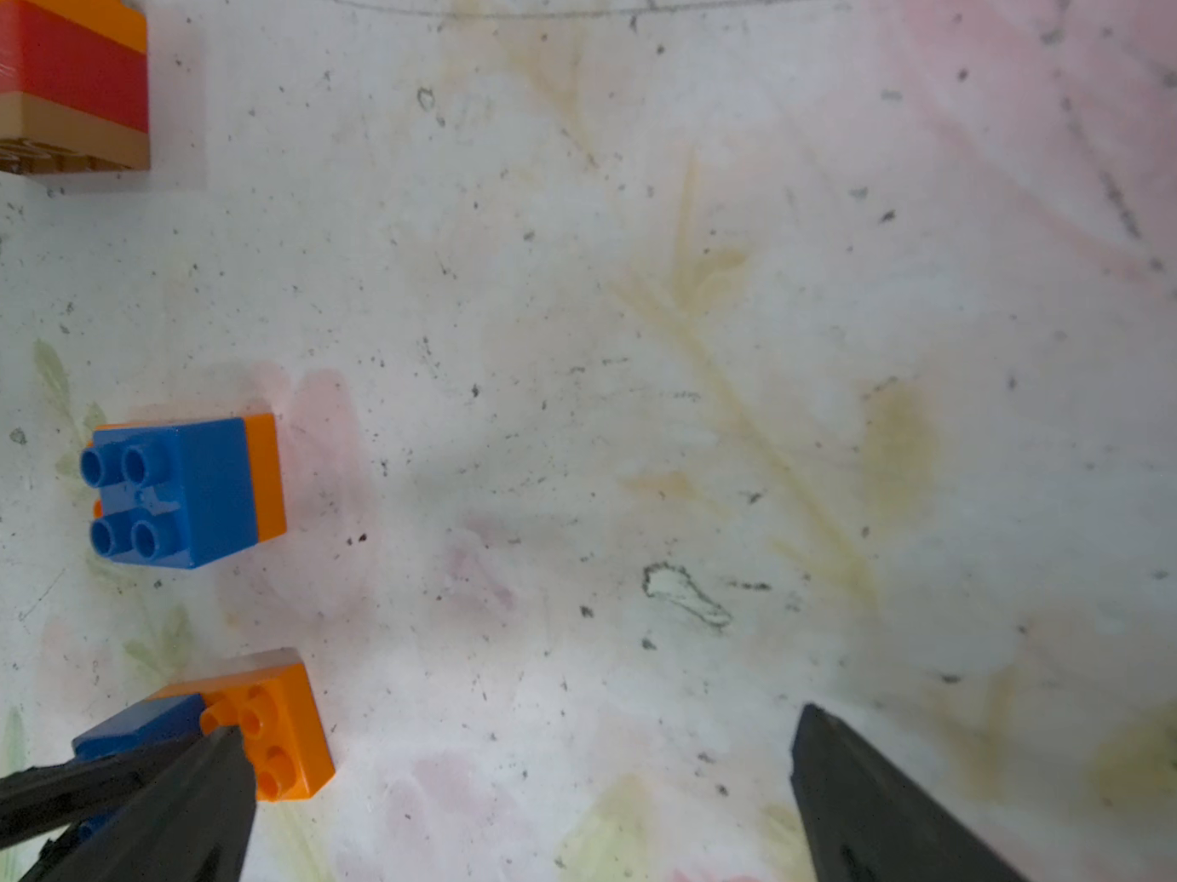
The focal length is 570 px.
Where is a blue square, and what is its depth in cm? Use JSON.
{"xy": [166, 474], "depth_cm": 13.2}
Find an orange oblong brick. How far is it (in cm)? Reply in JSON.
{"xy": [263, 698], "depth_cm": 15.5}
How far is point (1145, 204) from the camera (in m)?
0.084
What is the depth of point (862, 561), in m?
0.104
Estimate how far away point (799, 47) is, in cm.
9.9
